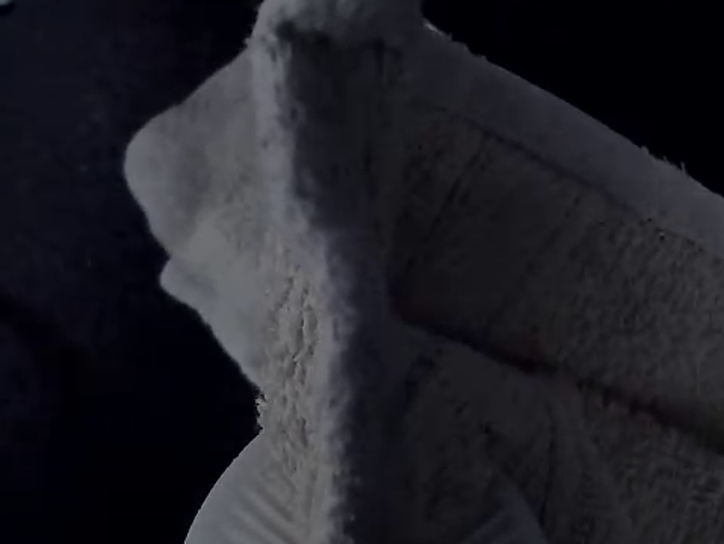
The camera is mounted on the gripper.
[INFO] pixel (40, 179) distance to camera: 33.6 centimetres.
[INFO] pixel (102, 77) / pixel (32, 29) distance: 9.2 centimetres.
[INFO] pixel (24, 92) z-depth: 36.9 centimetres.
[INFO] pixel (32, 29) or pixel (102, 77) farther away: Pixel (32, 29).
